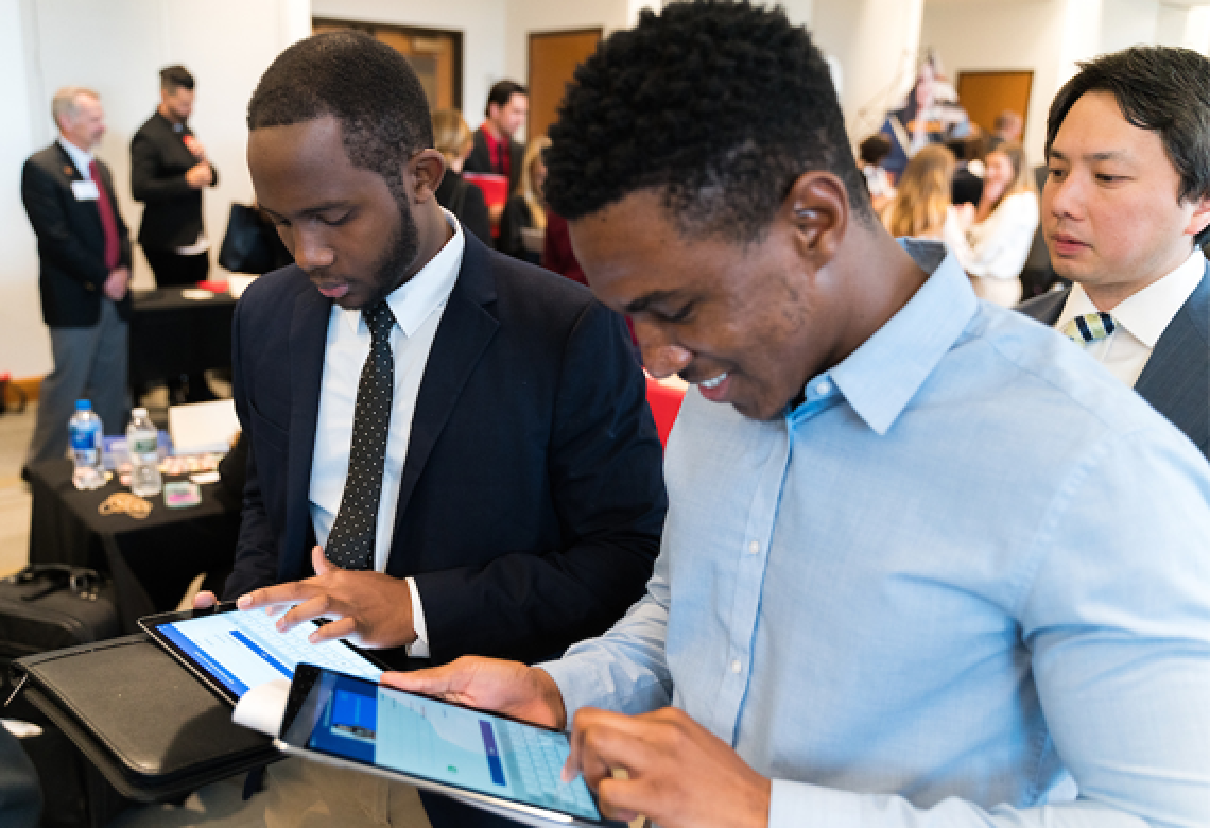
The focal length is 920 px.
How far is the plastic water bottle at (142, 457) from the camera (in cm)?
269.9
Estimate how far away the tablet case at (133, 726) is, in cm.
112.3
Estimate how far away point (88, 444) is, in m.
2.779
